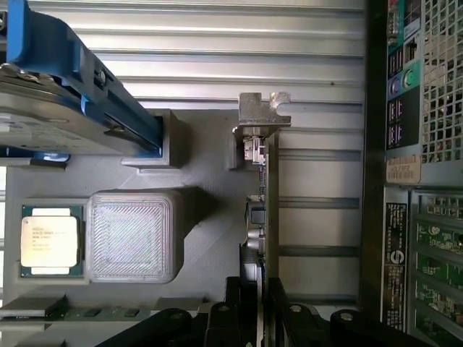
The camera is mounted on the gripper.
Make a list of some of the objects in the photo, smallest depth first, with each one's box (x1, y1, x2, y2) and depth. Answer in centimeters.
clear plastic case: [86, 189, 187, 283], 8.1 cm
CPU processor: [20, 206, 84, 278], 20.4 cm

